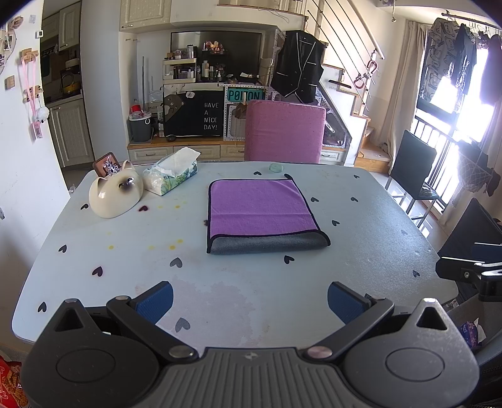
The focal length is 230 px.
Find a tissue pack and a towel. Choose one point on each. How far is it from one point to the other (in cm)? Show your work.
Tissue pack: at (171, 174), depth ≈ 65.1 cm
Towel: at (262, 217), depth ≈ 62.9 cm
Gap across the image ≈ 29.4 cm
Depth gap = 65.1 - 62.9 = 2.2 cm
Distance = √(gap across the image² + depth gap²) = √(29.4² + 2.2²) = 29.5 cm
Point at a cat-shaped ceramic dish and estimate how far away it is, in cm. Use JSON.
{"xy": [115, 197], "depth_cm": 55.2}
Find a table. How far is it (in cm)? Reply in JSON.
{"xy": [94, 251], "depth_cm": 48.4}
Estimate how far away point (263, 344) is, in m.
0.377
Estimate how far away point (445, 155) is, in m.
1.929
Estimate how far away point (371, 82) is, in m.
1.948
